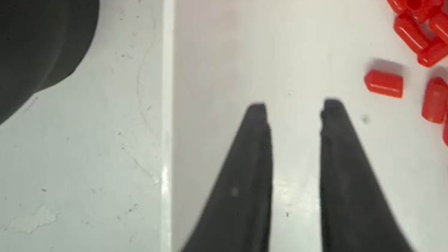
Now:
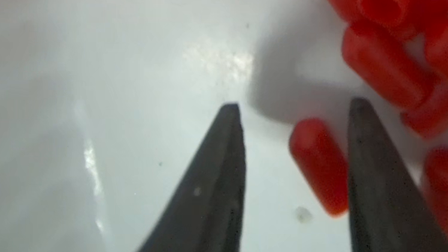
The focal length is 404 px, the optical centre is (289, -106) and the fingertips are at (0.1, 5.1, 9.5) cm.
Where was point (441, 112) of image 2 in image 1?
[434, 53]
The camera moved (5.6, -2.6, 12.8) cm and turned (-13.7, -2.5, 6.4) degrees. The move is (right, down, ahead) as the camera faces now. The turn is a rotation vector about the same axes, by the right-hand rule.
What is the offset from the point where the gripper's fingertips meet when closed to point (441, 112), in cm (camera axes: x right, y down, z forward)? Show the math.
Same point in image 1: (434, 53)
Lens distortion: small
With the camera's turn undone = (434, 53) rotated by (13.7, 2.5, -6.4) degrees = (456, -66)
Parallax in y = -66 − 112 = -178 px
Pixels from centre = -66 − (-106) = 40 px
Depth = (focal length × move down − pixels from centre × move ahead) ÷ parallax = (404 × (-2.6) − 40 × 12.8) ÷ (-178) = (-1050.4 − 512) ÷ (-178) = -1562.4 ÷ (-178) = 8.8 cm
Right of the camera ≈ 3.3 cm
Down from the camera ≈ 4.4 cm
From the fingertips = (right, down, depth) − fingertips = (3.3, 4.4, 8.8) − (0.1, 5.1, 9.5) = (3.2, -0.7, -0.7) cm
Between the fingers? maybe
